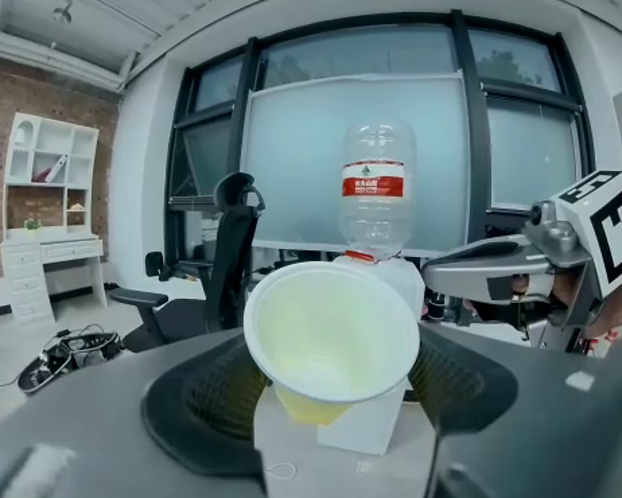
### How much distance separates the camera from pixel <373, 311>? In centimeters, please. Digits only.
9.0

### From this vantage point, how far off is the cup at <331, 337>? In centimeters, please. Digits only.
9.7

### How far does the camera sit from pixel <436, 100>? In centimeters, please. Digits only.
93.8

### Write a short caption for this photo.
Wrist view in a bright office

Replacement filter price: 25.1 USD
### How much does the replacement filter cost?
25.1 USD

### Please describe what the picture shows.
A wide-angle view from a gripper holding a pale cup, with a water dispenser topped by a large clear bottle, a black office chair, a white desk with shelves and large windows behind it.

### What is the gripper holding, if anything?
A pale yellow and white cup

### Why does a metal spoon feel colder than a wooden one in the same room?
Metal conducts heat away from your hand faster than wood does.

